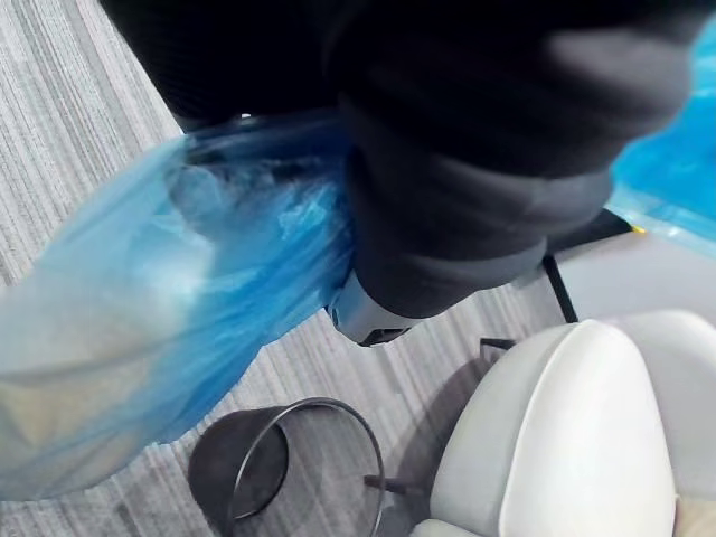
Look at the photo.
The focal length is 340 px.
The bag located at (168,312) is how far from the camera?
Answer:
8 centimeters
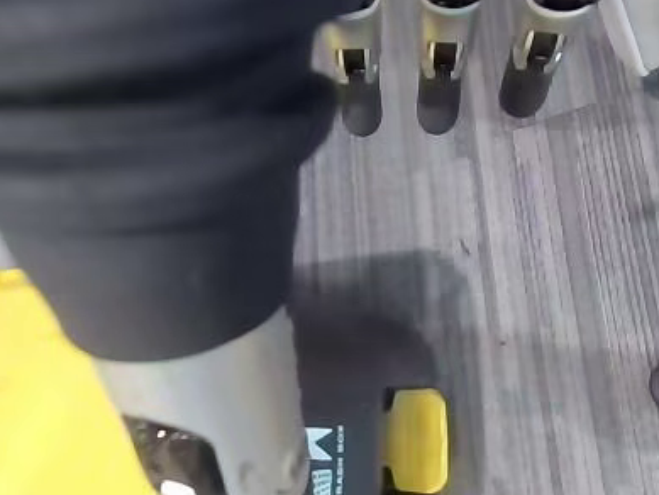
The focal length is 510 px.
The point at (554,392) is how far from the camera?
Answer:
57 centimeters
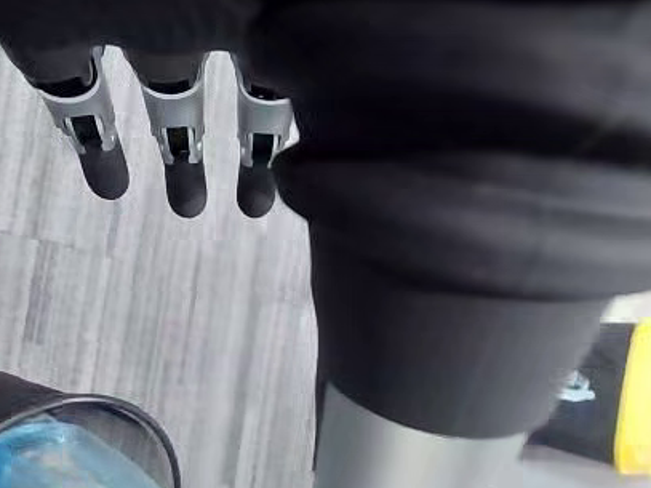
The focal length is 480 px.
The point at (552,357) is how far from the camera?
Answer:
7 centimeters
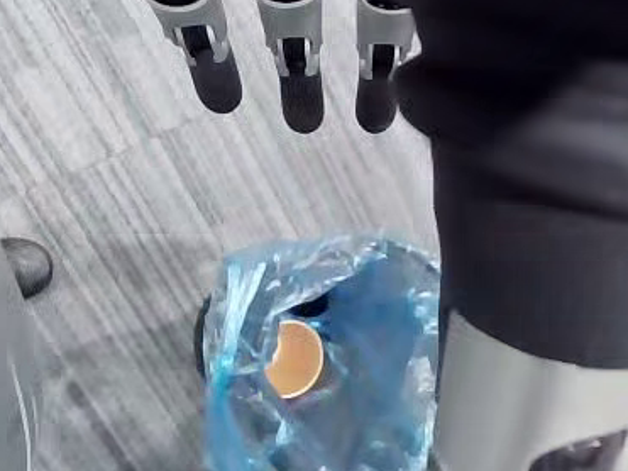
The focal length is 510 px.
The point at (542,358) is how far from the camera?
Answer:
6 centimeters
